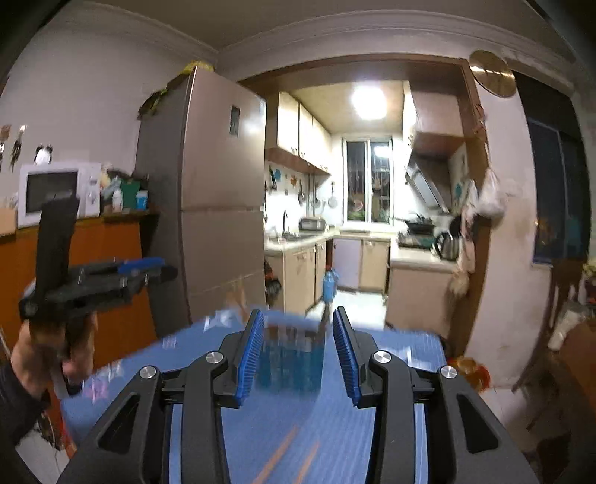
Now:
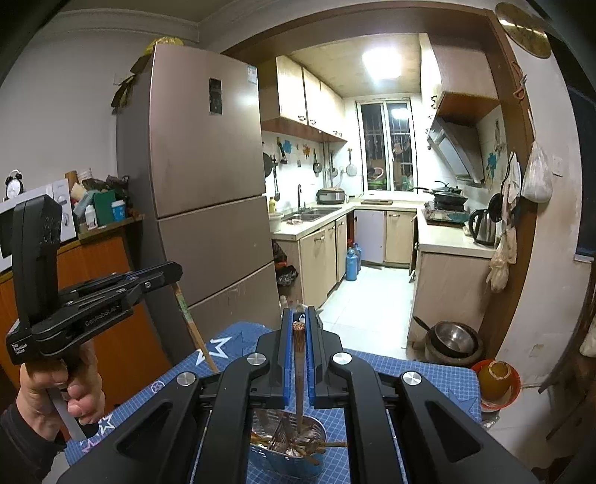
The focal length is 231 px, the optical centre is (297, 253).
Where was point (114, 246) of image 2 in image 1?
[132, 231]
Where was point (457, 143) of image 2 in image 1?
[429, 177]
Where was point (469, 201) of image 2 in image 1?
[438, 228]
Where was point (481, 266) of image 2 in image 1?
[445, 279]
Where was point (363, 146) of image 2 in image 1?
[346, 181]
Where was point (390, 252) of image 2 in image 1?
[364, 277]
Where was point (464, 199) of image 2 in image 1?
[433, 226]
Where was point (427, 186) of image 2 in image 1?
[401, 216]
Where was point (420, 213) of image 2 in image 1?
[394, 242]
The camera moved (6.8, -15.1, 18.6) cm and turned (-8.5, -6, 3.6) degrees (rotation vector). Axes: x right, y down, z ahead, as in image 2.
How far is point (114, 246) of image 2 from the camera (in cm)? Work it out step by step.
Match in image 1: (132, 231)
Lens distortion: too large to triangulate
Estimated depth: about 70.9 cm
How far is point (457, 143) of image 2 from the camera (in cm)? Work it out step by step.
Match in image 1: (429, 177)
Lens distortion: too large to triangulate
Estimated depth: about 127.3 cm
